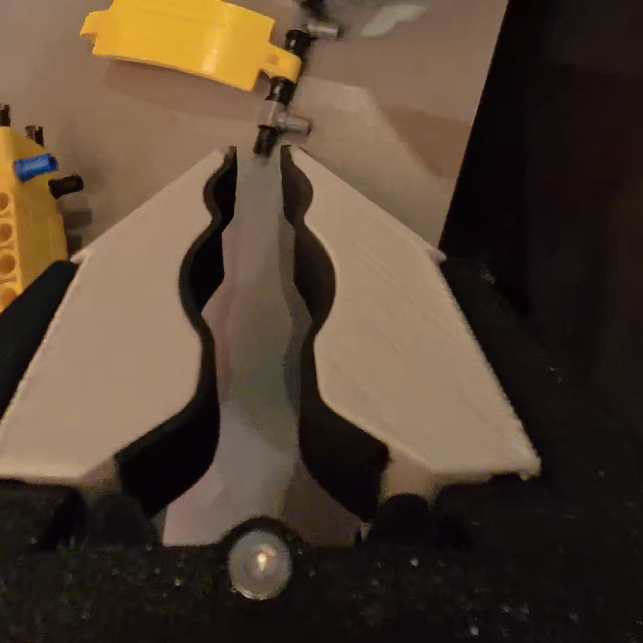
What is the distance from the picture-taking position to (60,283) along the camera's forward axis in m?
0.086

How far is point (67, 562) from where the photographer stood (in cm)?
5.5

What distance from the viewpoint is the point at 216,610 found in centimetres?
5.4

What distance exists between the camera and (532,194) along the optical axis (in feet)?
0.921

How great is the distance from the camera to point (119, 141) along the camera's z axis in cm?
15.9

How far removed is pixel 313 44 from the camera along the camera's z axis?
0.160 metres

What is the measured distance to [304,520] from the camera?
153 mm

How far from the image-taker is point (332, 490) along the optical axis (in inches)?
3.27
